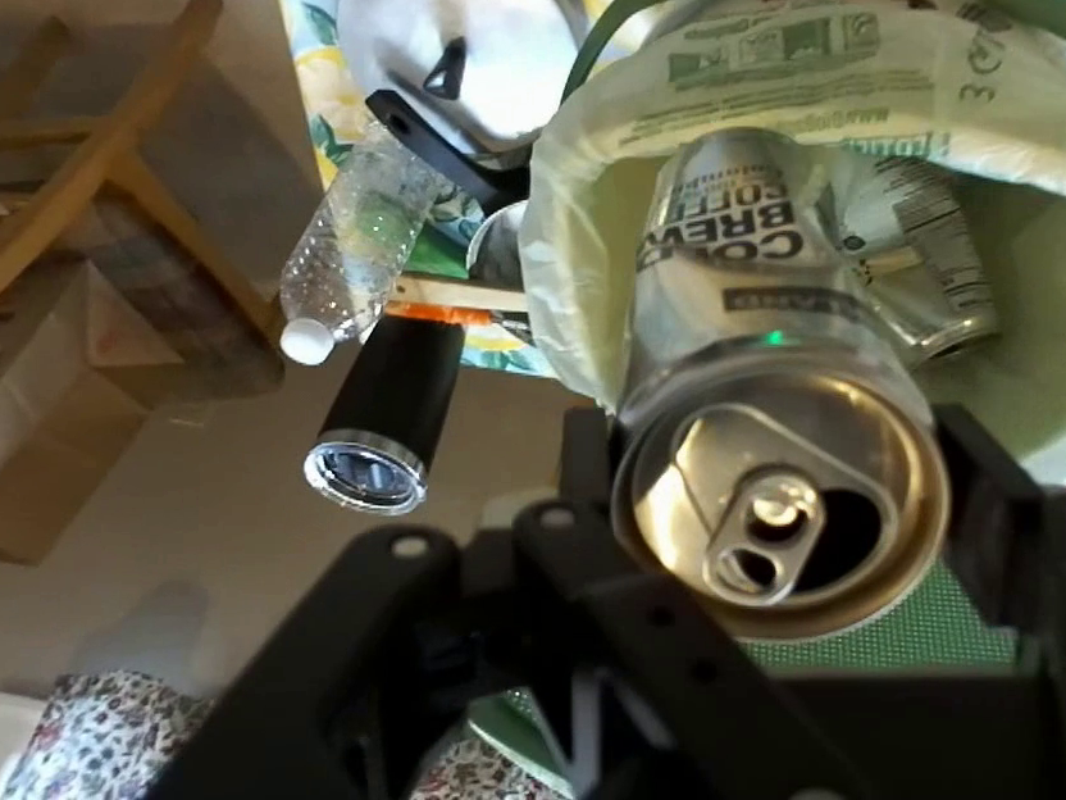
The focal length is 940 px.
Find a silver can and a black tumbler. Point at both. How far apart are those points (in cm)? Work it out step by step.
Silver can: at (783, 496), depth ≈ 14.1 cm
Black tumbler: at (368, 462), depth ≈ 68.5 cm
Difference across the image ≈ 20.6 cm
Depth difference = 68.5 - 14.1 = 54.4 cm
Distance = √(difference across the image² + depth difference²) = √(20.6² + 54.4²) = 58.2 cm
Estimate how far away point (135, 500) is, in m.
1.698
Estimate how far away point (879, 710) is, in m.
0.090
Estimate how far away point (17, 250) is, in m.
1.112
